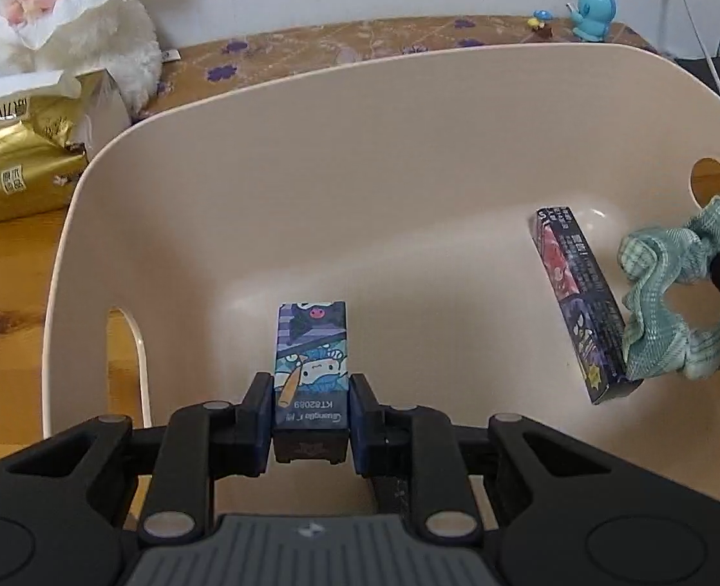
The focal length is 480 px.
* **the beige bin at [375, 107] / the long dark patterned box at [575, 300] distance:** 13.9 cm
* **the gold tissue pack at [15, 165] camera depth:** 26.8 cm
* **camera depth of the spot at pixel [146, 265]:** 19.0 cm
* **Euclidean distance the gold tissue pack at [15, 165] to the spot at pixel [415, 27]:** 40.6 cm
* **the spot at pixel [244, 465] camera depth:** 10.1 cm
